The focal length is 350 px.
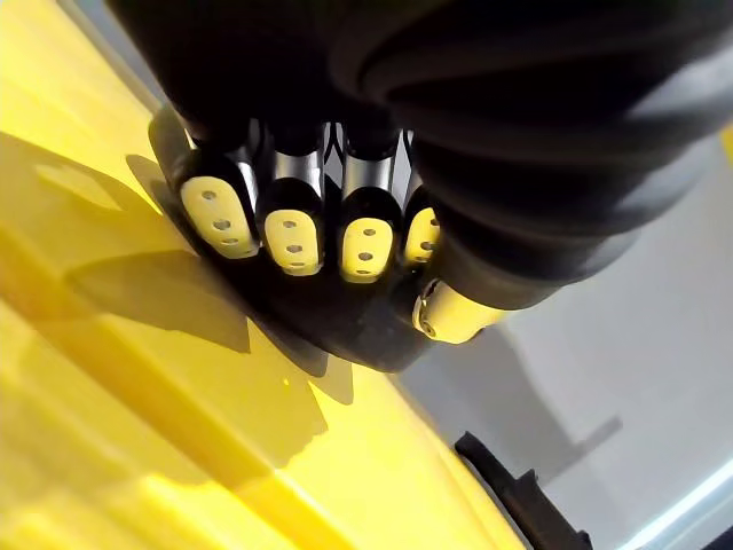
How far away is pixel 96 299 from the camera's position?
0.064m

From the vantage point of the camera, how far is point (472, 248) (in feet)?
0.233

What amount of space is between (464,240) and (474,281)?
0.017 meters

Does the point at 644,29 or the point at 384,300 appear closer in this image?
the point at 644,29

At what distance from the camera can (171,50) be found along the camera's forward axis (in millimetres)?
61

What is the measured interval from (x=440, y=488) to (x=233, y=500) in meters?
0.172

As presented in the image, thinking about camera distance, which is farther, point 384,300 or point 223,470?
point 384,300

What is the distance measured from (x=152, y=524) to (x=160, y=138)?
10.4 cm

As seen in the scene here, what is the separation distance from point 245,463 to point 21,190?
0.234ft

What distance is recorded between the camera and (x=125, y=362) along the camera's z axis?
0.062 meters

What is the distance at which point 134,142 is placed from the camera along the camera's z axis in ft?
0.560

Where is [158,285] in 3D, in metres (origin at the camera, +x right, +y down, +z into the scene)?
(-0.054, 0.000, 0.087)

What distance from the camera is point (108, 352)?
0.201 ft

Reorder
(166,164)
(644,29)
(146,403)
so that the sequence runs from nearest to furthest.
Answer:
(644,29) → (146,403) → (166,164)

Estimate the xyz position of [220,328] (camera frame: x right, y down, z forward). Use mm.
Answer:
(-45, 12, 100)

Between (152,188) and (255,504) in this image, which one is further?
(152,188)

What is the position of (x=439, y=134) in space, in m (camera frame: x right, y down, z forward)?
(0.011, -0.024, 0.055)

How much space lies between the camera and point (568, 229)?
5.5 centimetres

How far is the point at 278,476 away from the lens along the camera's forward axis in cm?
7.3

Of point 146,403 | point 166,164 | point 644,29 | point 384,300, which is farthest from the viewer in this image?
point 384,300

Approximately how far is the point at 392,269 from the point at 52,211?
0.299 ft

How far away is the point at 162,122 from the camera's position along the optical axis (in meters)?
0.108
